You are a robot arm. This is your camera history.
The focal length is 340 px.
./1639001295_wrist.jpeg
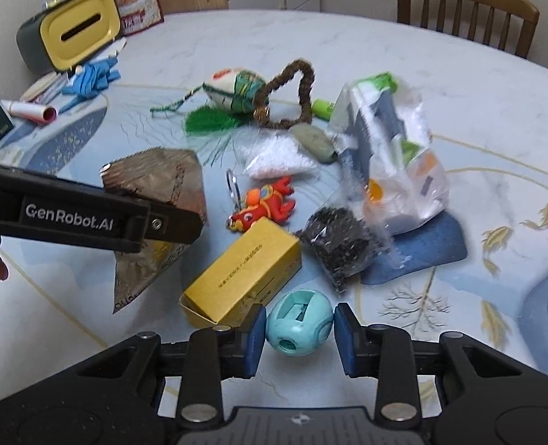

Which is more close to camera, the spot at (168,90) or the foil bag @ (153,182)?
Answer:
Pretty sure it's the foil bag @ (153,182).
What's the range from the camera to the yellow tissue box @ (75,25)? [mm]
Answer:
Depth: 487mm.
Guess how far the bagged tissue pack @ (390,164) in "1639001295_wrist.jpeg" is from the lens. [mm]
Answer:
The depth is 201mm.
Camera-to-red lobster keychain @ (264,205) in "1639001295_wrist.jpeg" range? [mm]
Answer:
Looks like 247mm.
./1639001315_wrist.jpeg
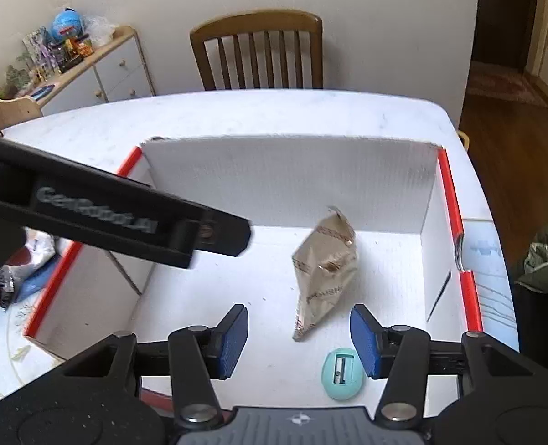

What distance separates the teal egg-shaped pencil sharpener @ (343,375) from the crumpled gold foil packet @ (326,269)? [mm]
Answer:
Around 79mm.
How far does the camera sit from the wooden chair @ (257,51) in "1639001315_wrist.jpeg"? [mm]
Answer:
1087mm.
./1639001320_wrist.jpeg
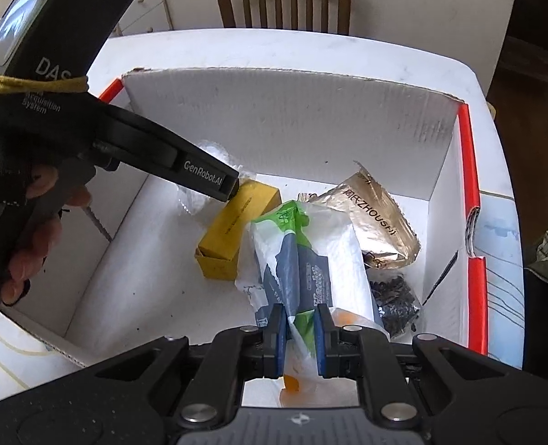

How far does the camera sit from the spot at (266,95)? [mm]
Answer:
About 242mm from the camera.
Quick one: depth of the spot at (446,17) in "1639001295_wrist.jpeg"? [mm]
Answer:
It's about 844mm away.
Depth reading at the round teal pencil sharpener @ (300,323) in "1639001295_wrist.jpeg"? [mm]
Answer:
125mm from the camera.
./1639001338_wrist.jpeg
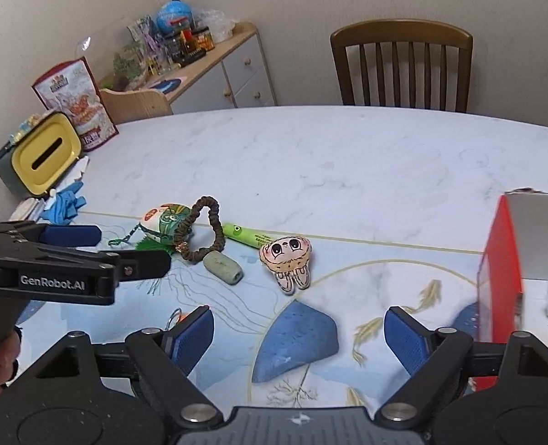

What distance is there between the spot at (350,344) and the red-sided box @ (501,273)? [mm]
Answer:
approx 143mm
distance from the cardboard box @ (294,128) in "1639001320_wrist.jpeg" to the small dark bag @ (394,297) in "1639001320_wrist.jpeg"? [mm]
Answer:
Just about 146mm.
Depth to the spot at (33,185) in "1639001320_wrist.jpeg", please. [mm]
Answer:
Its depth is about 117mm.
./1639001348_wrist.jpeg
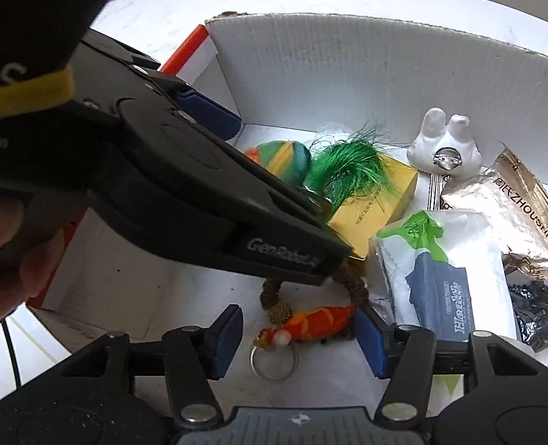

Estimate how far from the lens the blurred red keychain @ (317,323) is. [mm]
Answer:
170mm from the camera.
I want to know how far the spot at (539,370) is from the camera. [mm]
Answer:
Roughly 56mm from the viewpoint.
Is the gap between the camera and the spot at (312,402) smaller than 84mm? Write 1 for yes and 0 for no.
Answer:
0
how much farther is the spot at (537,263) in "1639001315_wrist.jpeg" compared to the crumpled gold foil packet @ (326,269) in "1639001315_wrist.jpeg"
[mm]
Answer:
The spot at (537,263) in "1639001315_wrist.jpeg" is farther by 339mm.
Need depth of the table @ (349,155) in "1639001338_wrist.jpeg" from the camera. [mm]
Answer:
That's 473mm.
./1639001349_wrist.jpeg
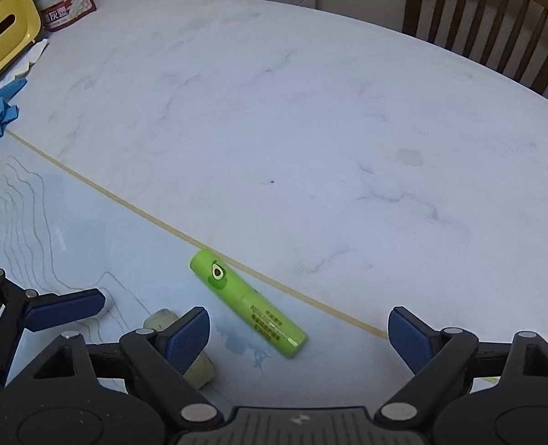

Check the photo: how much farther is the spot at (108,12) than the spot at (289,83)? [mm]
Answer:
Around 146mm deeper.
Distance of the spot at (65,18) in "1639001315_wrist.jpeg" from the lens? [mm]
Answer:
Maybe 997mm.
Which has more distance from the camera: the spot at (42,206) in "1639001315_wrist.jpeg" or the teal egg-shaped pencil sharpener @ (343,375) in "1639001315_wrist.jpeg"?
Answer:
The teal egg-shaped pencil sharpener @ (343,375) in "1639001315_wrist.jpeg", I'd say.
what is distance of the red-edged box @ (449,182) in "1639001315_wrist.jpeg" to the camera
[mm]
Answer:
Estimated at 220mm.
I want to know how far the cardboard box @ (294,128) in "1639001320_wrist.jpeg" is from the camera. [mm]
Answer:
I'd say 259mm.
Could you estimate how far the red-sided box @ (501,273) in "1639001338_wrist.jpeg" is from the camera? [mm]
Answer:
Close to 209mm.
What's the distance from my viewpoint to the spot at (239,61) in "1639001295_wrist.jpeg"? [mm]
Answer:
Depth: 435mm.
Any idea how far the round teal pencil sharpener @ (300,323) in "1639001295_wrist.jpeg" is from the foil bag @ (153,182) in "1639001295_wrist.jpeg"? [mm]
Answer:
101mm
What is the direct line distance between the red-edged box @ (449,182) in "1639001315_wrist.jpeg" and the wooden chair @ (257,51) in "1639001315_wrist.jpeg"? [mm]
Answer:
Approximately 1056mm.
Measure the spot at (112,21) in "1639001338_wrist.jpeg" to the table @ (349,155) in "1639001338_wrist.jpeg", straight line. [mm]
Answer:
My estimate is 958mm.
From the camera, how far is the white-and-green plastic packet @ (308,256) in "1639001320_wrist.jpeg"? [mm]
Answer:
Depth: 153mm.
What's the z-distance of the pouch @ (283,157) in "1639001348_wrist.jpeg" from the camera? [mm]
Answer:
The camera is 208mm from the pouch @ (283,157) in "1639001348_wrist.jpeg".
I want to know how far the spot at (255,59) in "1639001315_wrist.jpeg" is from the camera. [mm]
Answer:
Somewhere near 1099mm.
